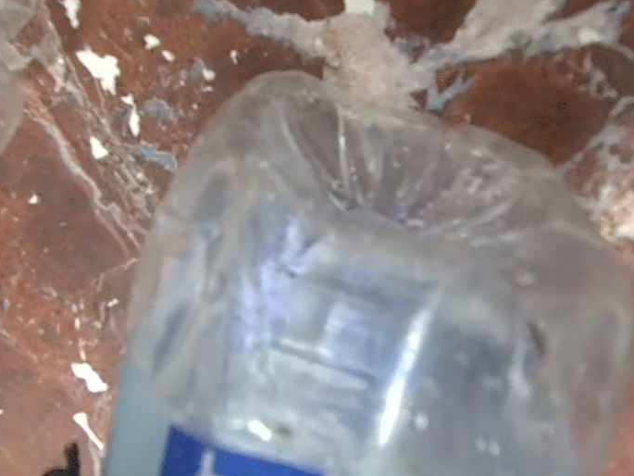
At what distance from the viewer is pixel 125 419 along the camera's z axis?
7.4 centimetres

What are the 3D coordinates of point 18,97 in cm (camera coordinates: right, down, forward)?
(-5.0, -2.2, 10.0)

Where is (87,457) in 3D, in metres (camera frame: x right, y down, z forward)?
(-0.055, 0.048, 0.154)

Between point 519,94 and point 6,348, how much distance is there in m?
0.123

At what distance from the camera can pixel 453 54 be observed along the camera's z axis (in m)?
0.102

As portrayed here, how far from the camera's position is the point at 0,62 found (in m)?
0.096

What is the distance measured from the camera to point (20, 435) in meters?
0.156

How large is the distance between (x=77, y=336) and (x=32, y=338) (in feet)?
0.039

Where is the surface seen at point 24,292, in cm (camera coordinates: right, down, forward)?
(-6.5, 1.1, 13.9)

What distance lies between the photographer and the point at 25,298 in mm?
140

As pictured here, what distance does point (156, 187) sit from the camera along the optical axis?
12.3 cm

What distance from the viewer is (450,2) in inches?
3.91

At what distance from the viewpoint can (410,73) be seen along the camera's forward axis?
10.5 centimetres

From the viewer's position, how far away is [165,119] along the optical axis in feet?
0.382
